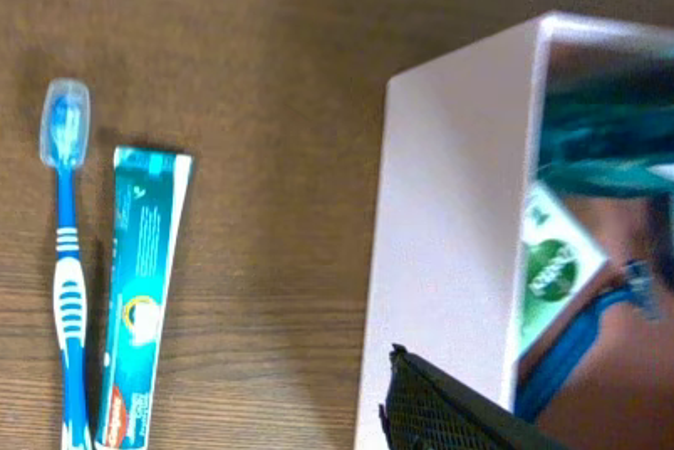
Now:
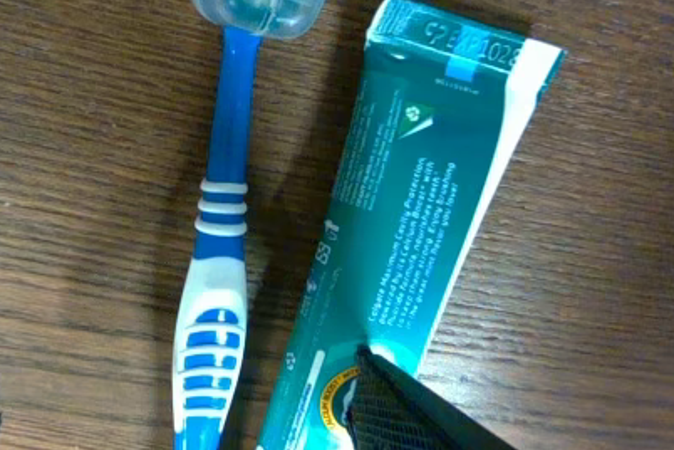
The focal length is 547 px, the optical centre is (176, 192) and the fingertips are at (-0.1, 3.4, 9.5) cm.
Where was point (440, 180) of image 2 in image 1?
[152, 214]
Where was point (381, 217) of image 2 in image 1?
[129, 231]
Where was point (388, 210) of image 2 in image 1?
[131, 228]
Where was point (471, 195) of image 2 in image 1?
[167, 220]
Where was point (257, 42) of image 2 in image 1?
[70, 172]
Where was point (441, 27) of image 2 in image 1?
[142, 156]
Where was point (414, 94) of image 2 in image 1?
[136, 183]
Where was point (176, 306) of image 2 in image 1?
[50, 283]
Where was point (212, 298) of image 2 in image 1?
[67, 276]
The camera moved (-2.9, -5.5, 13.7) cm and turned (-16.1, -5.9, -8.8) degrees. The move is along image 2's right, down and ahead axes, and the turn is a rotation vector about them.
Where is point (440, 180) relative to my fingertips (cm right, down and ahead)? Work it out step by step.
Match in image 1: (152, 214)
Lens distortion: small
With the camera's turn undone = (152, 214) rotated by (16.1, 5.9, 8.8) degrees = (218, 58)
Parallax in x = 218 - 440 = -222 px
Pixels from centre = 218 - 176 = 42 px
Depth = (focal length * move right - pixels from centre * move ahead) / parallax = (547 * (-2.9) - 42 * 13.7) / (-222) = (-1586.3 - 575.4) / (-222) = -2161.7 / (-222) = 9.7 cm
Right of the camera = (x - centre x) * depth / focal length = (440 - 176) * 9.7 / 547 = 4.7 cm
Down from the camera = (y - centre y) * depth / focal length = (180 - 192) * 9.7 / 547 = -0.2 cm
Offset = (right, down, depth) - fingertips = (4.7, -0.2, 9.7) - (-0.1, 3.4, 9.5) = (4.8, -3.6, 0.2) cm
Is that point where the fingertips would close? no
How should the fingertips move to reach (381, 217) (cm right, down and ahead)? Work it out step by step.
Match in image 1: (129, 231)
Lens distortion: small
With the camera's turn undone = (129, 231) rotated by (16.1, 5.9, 8.8) degrees = (192, 73)
Parallax in x = 192 - 381 = -189 px
Pixels from centre = 192 - 176 = 16 px
Depth = (focal length * move right - pixels from centre * move ahead) / parallax = (547 * (-2.9) - 16 * 13.7) / (-189) = (-1586.3 - 219.2) / (-189) = -1805.5 / (-189) = 9.6 cm
Right of the camera = (x - centre x) * depth / focal length = (381 - 176) * 9.6 / 547 = 3.6 cm
Down from the camera = (y - centre y) * depth / focal length = (217 - 192) * 9.6 / 547 = 0.4 cm
Offset = (right, down, depth) - fingertips = (3.6, 0.4, 9.6) - (-0.1, 3.4, 9.5) = (3.7, -3.0, 0.1) cm
Is that point where the fingertips would close? no
